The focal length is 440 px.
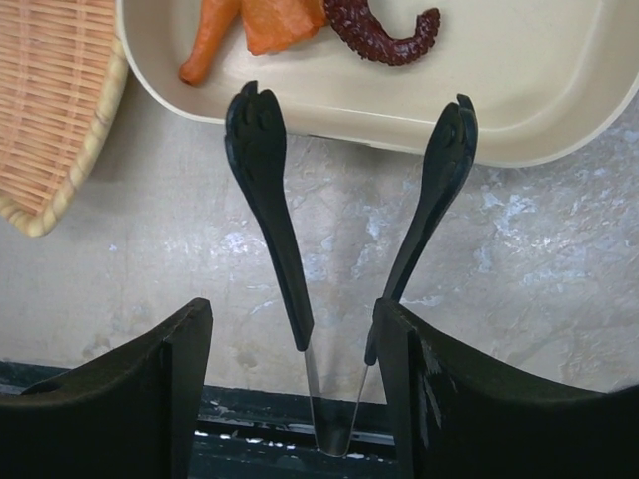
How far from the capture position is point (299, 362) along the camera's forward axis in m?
0.262

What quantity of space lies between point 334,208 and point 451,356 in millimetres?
137

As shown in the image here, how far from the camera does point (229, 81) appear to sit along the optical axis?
207 mm

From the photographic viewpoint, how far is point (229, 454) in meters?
0.294

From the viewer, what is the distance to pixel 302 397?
0.888ft

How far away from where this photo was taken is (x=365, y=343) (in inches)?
9.73

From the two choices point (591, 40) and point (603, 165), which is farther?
point (603, 165)

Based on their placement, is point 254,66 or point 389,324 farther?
point 254,66

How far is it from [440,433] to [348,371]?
17.7cm

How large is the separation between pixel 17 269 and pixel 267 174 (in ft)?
0.765

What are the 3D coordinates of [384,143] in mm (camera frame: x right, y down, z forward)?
(24, -36, 165)

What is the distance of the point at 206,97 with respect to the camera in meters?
0.202

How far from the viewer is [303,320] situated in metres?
0.199

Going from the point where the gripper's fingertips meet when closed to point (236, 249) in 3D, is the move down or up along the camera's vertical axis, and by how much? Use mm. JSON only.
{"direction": "up", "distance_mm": 22}

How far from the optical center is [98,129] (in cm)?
20.1

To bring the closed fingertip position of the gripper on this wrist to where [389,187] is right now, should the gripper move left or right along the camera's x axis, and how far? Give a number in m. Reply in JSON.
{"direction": "right", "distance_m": 0.043}

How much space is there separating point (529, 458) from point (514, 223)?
17.1 cm

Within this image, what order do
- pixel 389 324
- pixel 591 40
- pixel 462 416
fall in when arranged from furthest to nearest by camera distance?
pixel 591 40
pixel 389 324
pixel 462 416

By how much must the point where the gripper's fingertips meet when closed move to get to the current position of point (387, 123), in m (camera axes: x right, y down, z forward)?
(0.040, -0.081, 0.051)

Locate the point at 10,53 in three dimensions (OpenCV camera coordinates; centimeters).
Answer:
(-16.4, -9.9, 22.1)

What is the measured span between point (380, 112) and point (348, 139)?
3.9 cm

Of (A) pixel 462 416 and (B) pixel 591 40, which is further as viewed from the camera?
(B) pixel 591 40

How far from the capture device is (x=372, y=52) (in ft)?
0.590

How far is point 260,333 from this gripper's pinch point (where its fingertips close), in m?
0.119

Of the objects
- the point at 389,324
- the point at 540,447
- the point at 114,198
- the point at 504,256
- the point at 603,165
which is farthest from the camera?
the point at 114,198

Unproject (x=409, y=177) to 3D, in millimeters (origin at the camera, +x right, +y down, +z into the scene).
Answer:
(43, -30, 211)

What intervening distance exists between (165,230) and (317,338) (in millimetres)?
109
